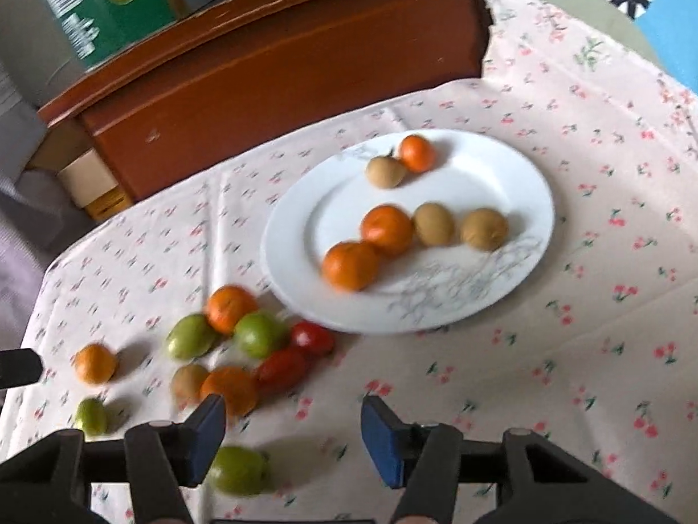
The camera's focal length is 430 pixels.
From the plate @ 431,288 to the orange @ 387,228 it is 0.045 m.
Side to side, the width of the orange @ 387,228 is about 0.033 m.
